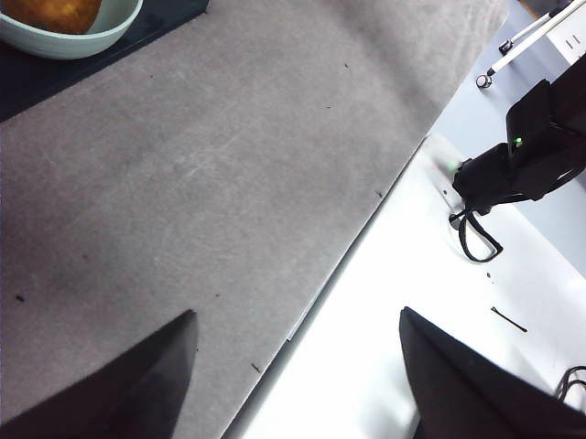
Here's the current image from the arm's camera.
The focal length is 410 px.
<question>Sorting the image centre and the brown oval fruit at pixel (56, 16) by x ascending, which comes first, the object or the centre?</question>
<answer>the object</answer>
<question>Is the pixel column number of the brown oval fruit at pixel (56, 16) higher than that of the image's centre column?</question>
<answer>no</answer>
